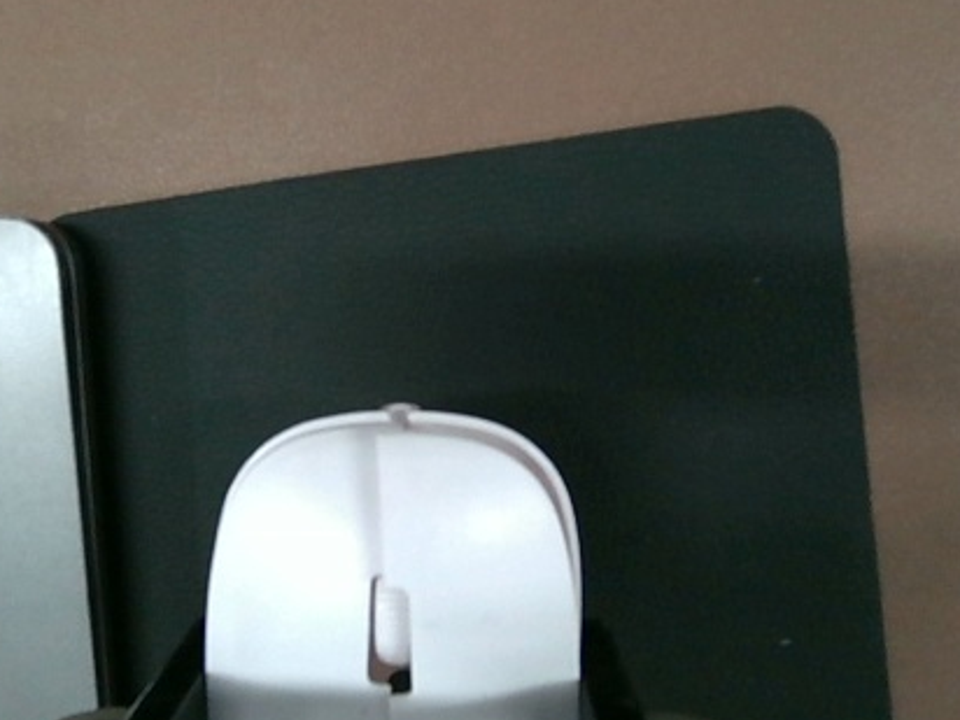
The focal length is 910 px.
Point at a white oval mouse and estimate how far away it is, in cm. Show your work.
Pixel: (394, 588)
Edges: (206, 654), (579, 654)
Apparent size = 579 - 206 = 373 px
Physical size ≈ 5.4 cm
Depth = focal length * physical size / apparent size = 910 * 5.4 / 373 = 13.2 cm
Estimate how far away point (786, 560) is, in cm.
18.3
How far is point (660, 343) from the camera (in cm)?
18.0
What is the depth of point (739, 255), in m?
0.178
